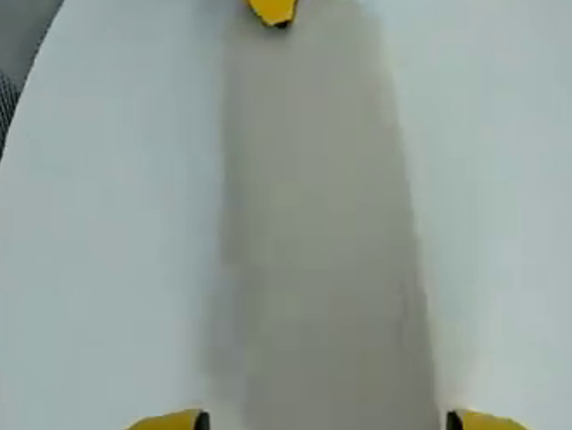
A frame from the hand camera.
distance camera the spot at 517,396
108 millimetres
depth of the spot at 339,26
154 millimetres
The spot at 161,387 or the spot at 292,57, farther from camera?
The spot at 292,57
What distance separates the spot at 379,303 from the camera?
125 millimetres
